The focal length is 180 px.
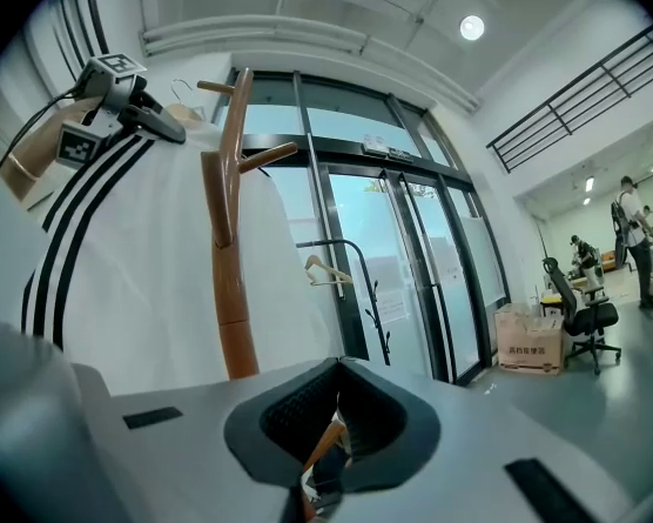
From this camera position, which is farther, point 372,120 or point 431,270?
point 372,120

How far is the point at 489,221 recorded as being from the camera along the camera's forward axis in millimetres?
2105

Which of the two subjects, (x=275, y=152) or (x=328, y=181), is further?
(x=328, y=181)

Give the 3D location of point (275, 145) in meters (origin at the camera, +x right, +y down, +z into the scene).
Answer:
(-0.447, -0.995, 1.364)

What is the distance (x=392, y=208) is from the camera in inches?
63.20

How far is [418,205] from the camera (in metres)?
1.729

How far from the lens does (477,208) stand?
224.1 cm

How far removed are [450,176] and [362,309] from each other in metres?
2.250

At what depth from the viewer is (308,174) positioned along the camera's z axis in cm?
150.4

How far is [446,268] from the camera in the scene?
161.3cm

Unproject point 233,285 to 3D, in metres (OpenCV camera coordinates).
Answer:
(-0.094, 0.023, 0.169)

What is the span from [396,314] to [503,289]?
2.075m

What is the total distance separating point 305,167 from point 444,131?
3058 millimetres

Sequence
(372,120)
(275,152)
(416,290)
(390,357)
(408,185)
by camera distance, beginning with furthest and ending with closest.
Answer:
(372,120)
(408,185)
(416,290)
(390,357)
(275,152)

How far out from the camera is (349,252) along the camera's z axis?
1.354 metres

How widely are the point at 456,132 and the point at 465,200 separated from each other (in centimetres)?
149.8

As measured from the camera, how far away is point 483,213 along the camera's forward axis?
217.0 centimetres

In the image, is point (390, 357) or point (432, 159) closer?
point (390, 357)

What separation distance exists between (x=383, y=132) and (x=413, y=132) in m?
0.680

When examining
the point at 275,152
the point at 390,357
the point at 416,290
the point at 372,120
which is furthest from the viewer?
the point at 372,120

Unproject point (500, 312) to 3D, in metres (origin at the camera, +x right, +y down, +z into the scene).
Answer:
(1.916, 0.546, 1.403)

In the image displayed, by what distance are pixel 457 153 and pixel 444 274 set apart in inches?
98.37

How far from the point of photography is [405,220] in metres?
1.567
